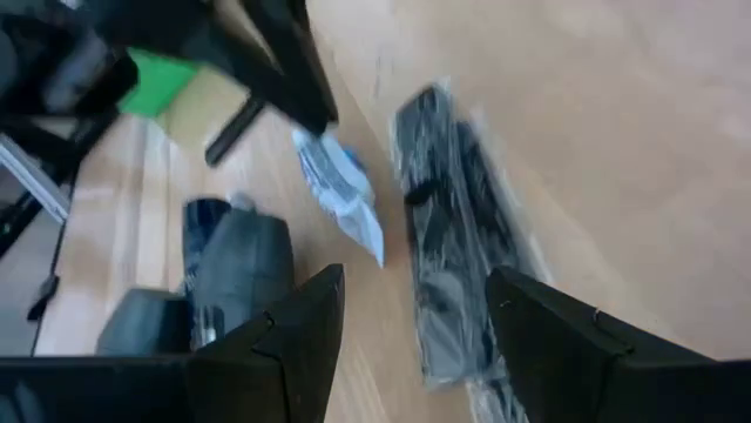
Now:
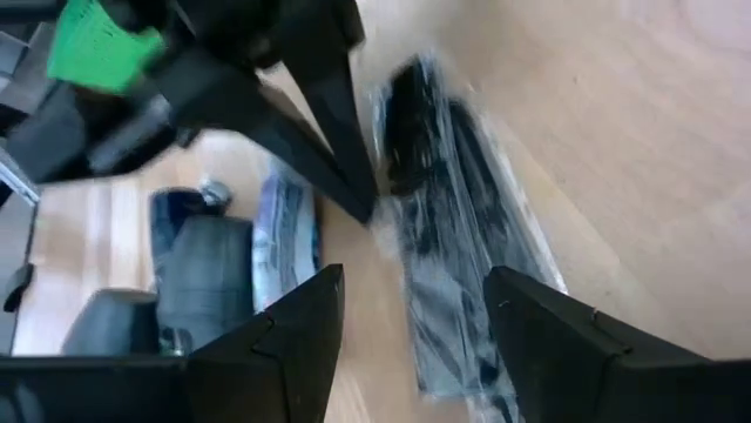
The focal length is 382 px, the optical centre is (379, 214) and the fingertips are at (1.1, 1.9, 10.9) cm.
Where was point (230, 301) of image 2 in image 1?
[262, 286]
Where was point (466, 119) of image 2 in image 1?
[471, 139]
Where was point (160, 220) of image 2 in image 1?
[191, 223]
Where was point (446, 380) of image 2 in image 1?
[447, 365]
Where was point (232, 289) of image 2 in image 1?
[266, 276]
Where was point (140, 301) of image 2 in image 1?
[169, 298]
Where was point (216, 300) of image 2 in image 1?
[250, 285]
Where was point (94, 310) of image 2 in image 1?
[126, 305]
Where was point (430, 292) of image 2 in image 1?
[436, 285]
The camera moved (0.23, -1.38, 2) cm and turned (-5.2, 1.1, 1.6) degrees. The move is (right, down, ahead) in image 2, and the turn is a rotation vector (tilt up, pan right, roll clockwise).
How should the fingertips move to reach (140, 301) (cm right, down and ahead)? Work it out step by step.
In image 1: (169, 298)
Lens distortion: small
With the camera's turn undone = (169, 298) rotated by (5.2, -1.1, -1.6) degrees = (165, 269)
Parallax in y = 269 − 301 = -32 px
Pixels from centre = 269 − 214 = 55 px
Depth = (focal length × move down − pixels from centre × move ahead) ÷ parallax = (382 × (-1.38) − 55 × 2) ÷ (-32) = (-527.16 − 110) ÷ (-32) = -637.16 ÷ (-32) = 19.9 cm
Right of the camera ≈ -12.6 cm
Down from the camera ≈ 4.5 cm
From the fingertips = (right, down, depth) − fingertips = (-12.6, 4.5, 19.9) − (1.1, 1.9, 10.9) = (-13.7, 2.6, 9.0) cm
Would the fingertips close on that exact spot? no
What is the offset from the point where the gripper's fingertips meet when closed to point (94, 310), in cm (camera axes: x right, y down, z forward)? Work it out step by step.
In image 1: (126, 305)
Lens distortion: small
With the camera's turn undone = (126, 305) rotated by (5.2, -1.1, -1.6) degrees = (122, 277)
Parallax in y = 277 − 310 = -33 px
Pixels from centre = 277 − 214 = 63 px
Depth = (focal length × move down − pixels from centre × move ahead) ÷ parallax = (382 × (-1.38) − 63 × 2) ÷ (-33) = (-527.16 − 126) ÷ (-33) = -653.16 ÷ (-33) = 19.8 cm
Right of the camera = (x − centre x) × depth ÷ focal length = (94 − 379) × 19.8 ÷ 382 = -14.8 cm
Down from the camera = (y − centre y) × depth ÷ focal length = (310 − 214) × 19.8 ÷ 382 = 5.0 cm
From the fingertips = (right, down, depth) − fingertips = (-14.8, 5.0, 19.8) − (1.1, 1.9, 10.9) = (-15.9, 3.1, 8.9) cm
Would the fingertips close on that exact spot? no
